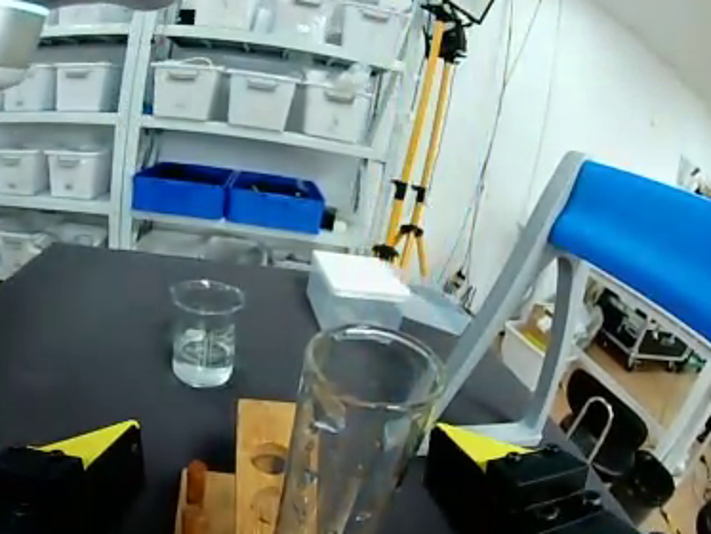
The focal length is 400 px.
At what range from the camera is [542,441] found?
36.6 cm

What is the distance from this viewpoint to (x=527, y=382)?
6.594 feet

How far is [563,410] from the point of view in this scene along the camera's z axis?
1.840 meters

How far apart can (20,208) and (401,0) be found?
2.482 meters

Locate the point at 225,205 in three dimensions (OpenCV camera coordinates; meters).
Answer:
(-0.553, -0.273, 1.661)

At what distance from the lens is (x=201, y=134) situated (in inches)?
79.12

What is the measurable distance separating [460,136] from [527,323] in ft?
3.895

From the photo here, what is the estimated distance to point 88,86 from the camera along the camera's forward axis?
1361 millimetres

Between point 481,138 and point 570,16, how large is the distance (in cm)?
135.6

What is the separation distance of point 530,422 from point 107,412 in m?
0.392

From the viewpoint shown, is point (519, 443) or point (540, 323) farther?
point (540, 323)

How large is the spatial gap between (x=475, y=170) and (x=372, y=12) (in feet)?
4.181

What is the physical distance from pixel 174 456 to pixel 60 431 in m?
0.095

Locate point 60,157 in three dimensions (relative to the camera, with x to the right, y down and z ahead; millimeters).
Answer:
(-1314, -530, 1420)

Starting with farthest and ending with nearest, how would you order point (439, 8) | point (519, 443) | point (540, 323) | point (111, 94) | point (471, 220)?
point (471, 220) → point (540, 323) → point (111, 94) → point (439, 8) → point (519, 443)

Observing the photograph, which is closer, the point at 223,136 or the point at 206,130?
the point at 206,130

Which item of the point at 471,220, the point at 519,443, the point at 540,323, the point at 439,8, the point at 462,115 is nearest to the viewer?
the point at 519,443

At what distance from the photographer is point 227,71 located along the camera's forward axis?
1405 mm

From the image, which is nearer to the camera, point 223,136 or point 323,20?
point 323,20

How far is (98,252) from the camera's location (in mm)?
548

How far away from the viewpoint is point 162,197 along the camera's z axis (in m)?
1.550

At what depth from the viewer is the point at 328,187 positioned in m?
2.290

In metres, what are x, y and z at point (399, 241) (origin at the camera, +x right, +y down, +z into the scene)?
(0.230, -0.135, 2.093)
